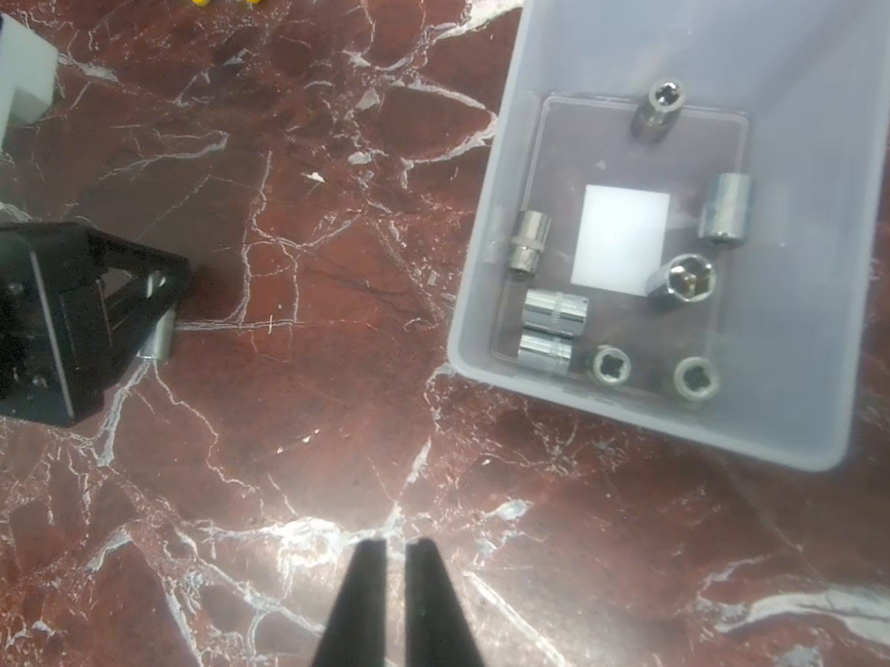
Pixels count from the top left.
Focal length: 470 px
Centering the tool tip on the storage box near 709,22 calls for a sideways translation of 116 millimetres right.
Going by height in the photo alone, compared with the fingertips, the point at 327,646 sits lower.
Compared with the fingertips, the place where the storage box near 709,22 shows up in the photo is higher.
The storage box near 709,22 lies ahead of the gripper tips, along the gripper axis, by 134 millimetres.
